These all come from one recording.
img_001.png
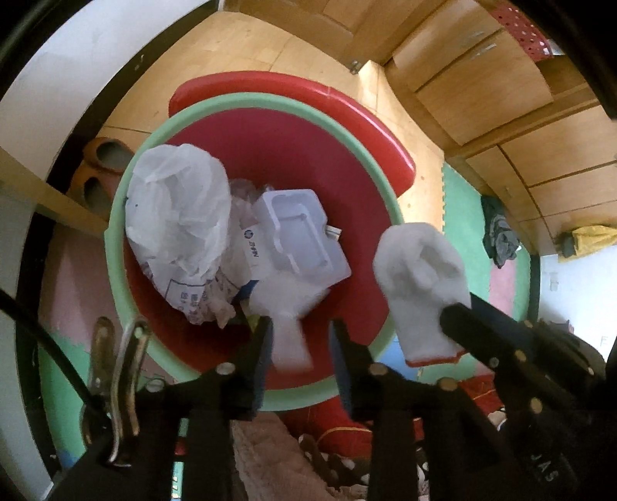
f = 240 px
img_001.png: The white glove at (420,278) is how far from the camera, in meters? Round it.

Approx. 0.10 m.

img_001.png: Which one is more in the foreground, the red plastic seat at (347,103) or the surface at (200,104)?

The surface at (200,104).

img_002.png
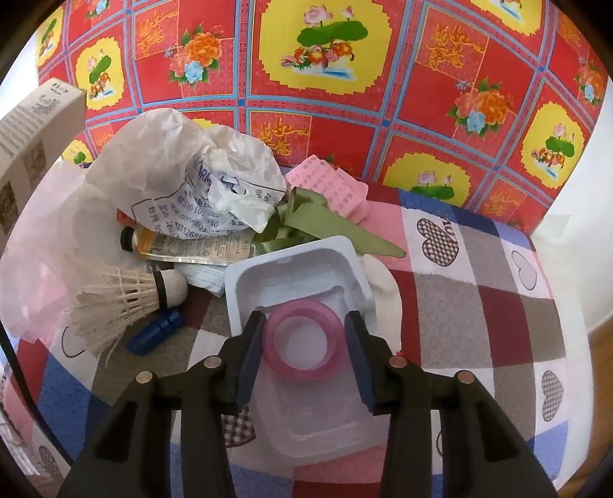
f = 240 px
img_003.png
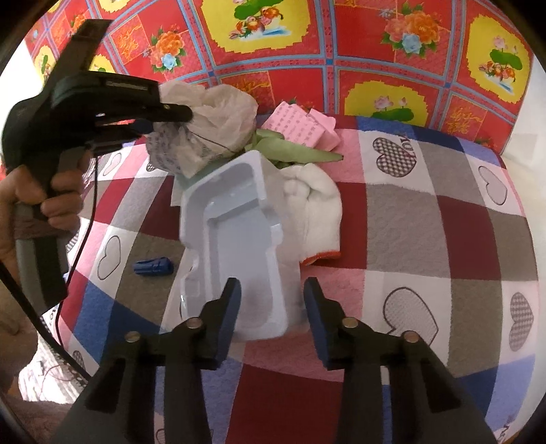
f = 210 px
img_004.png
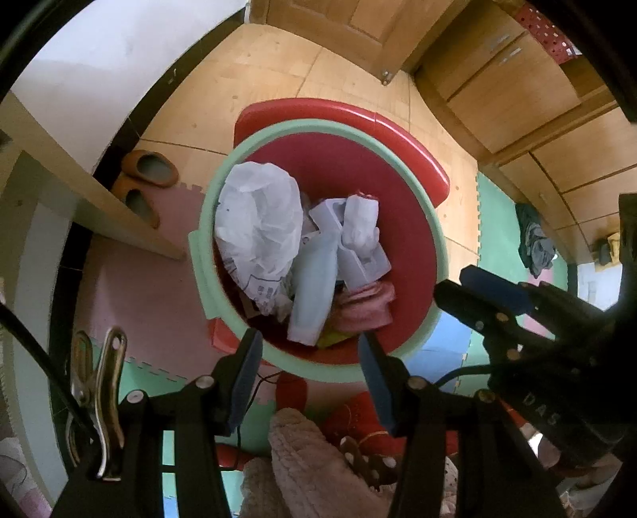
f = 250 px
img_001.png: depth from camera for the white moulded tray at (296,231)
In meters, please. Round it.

Approx. 0.26 m.

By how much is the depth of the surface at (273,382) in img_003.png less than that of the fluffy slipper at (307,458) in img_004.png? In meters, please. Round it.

0.27 m.

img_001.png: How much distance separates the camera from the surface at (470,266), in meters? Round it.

Approx. 0.97 m.

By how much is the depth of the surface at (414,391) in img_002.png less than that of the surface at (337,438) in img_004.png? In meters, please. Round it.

0.39 m.

